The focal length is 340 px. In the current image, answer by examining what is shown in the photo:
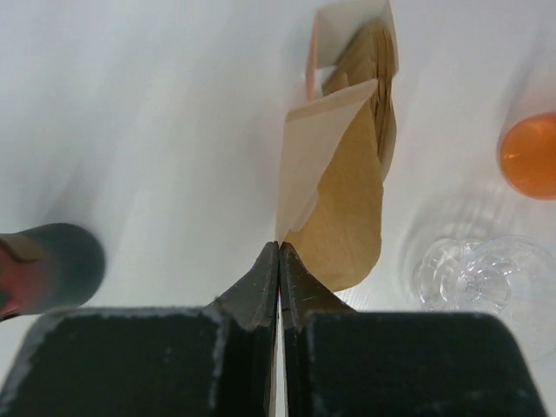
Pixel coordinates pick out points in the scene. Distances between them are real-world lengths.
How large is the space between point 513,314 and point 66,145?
49.8cm

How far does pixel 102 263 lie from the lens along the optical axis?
0.35 metres

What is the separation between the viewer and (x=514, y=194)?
1.156ft

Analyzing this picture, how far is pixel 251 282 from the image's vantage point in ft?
0.32

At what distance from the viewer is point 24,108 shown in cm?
35.8

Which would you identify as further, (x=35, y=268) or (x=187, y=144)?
(x=187, y=144)

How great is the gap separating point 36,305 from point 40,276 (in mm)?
25

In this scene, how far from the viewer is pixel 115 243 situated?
350 mm

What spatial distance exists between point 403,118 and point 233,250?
225mm

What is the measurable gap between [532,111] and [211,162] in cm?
34.4

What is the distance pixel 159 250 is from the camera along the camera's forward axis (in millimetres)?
350

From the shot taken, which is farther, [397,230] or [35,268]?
[397,230]

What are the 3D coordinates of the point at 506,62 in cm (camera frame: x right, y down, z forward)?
(24.0, -15.9, 35.9)

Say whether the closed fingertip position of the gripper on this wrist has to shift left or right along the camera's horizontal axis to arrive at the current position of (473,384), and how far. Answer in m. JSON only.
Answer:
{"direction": "right", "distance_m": 0.018}

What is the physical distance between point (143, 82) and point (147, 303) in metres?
0.23

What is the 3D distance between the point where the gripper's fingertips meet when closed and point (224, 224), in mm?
210

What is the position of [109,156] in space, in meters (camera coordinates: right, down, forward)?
(-0.182, -0.057, 0.355)

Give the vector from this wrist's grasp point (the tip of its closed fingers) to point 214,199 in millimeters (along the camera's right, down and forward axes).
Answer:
(-69, -28, 203)

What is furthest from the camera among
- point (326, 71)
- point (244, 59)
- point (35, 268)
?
point (244, 59)

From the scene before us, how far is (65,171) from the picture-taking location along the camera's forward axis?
13.95 inches

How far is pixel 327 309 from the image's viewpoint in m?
0.08

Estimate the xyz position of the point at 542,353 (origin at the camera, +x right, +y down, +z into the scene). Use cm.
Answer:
(26.5, 14.5, 34.2)

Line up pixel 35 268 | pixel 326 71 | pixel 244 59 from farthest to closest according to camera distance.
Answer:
pixel 244 59, pixel 326 71, pixel 35 268

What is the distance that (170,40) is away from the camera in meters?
0.36

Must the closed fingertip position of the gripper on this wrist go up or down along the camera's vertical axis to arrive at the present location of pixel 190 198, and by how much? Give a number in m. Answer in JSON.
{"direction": "up", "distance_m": 0.029}

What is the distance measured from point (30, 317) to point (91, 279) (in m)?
0.08
